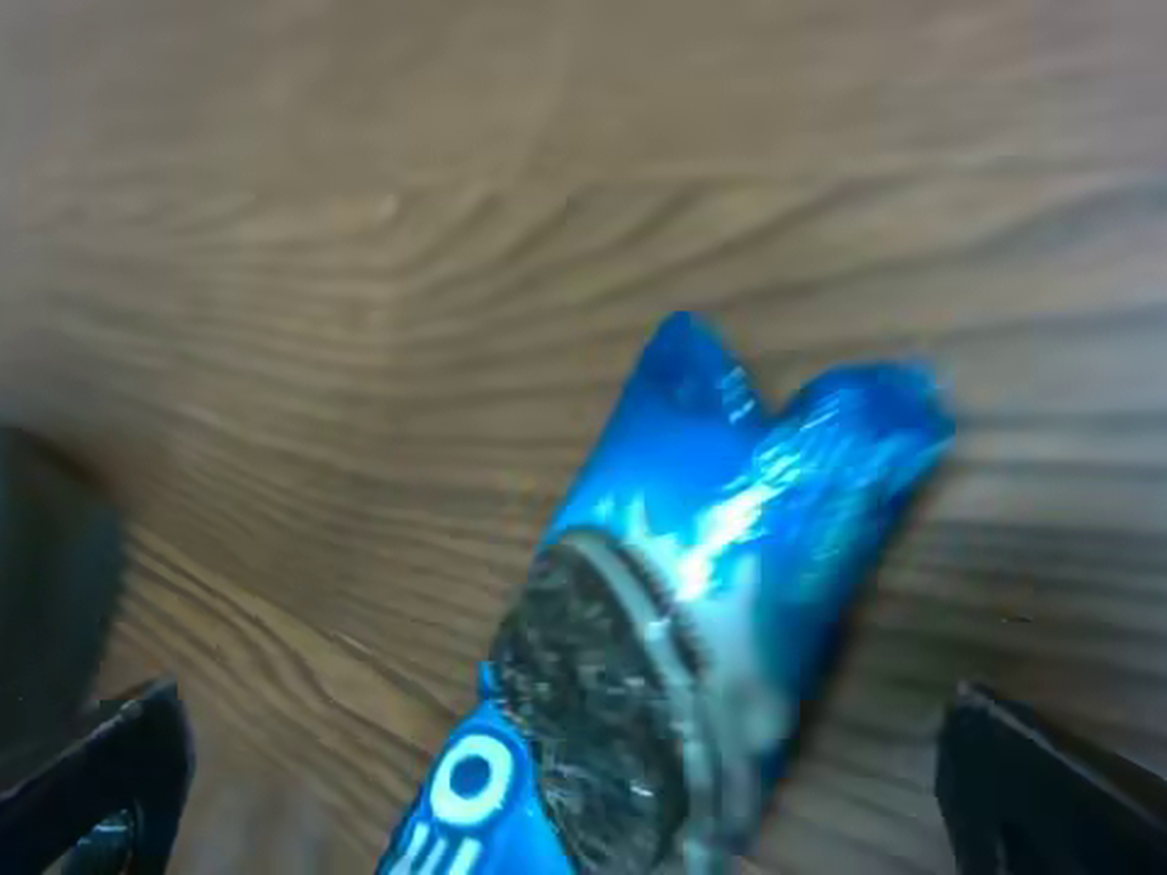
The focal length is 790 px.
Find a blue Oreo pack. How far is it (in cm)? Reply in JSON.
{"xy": [606, 769], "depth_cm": 10.4}
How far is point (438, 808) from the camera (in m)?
0.116
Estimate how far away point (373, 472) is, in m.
0.197
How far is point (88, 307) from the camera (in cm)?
33.2
